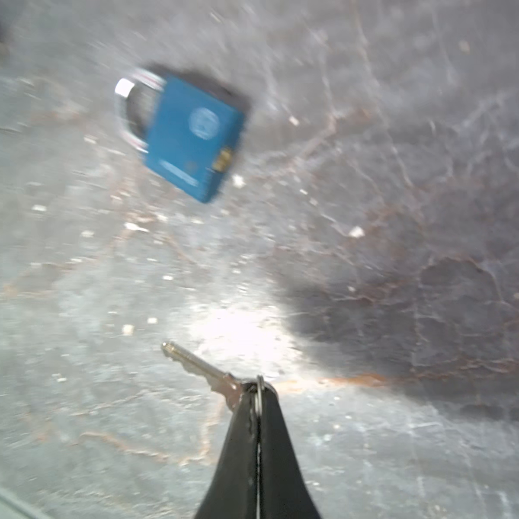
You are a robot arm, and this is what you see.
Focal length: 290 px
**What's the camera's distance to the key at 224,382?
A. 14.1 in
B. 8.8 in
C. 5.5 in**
C.

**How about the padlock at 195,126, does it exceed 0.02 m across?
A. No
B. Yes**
B.

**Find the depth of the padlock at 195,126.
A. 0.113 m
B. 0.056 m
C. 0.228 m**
A.

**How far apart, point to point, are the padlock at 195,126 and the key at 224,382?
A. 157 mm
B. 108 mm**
B.

